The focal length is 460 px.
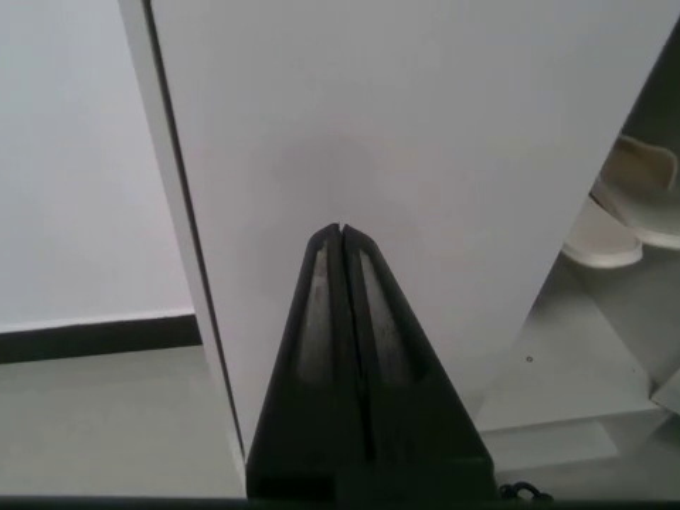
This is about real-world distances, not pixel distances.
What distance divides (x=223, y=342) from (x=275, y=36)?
199 mm

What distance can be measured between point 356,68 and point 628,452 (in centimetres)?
65.4

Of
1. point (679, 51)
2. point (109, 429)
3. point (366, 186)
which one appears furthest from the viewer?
point (109, 429)

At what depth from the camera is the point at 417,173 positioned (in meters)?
0.254

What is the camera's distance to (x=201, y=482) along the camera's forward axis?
59.3 centimetres

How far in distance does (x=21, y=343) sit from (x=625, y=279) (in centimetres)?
83.7

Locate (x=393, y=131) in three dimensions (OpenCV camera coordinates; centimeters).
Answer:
(2.6, -6.1, 23.5)

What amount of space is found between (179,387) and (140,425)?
74 millimetres

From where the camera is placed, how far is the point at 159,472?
596 mm

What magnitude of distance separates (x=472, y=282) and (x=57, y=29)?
0.432m

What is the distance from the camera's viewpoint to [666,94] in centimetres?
52.7

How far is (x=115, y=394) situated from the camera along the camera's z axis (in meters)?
0.667

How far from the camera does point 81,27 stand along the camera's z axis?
16.55 inches

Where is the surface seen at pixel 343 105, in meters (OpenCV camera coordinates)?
(0.001, -0.070, 0.219)

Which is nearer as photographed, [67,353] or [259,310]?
[259,310]

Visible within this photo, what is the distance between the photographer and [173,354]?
0.720 metres

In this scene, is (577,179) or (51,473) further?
(51,473)

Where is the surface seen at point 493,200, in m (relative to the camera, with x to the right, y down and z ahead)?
(0.089, -0.032, 0.279)

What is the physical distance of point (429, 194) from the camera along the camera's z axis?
26.5 centimetres

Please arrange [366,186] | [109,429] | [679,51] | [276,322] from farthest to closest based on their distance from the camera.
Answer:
[109,429] > [679,51] > [276,322] > [366,186]

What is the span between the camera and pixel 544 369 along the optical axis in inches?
22.90

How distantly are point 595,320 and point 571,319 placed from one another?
3.1 centimetres
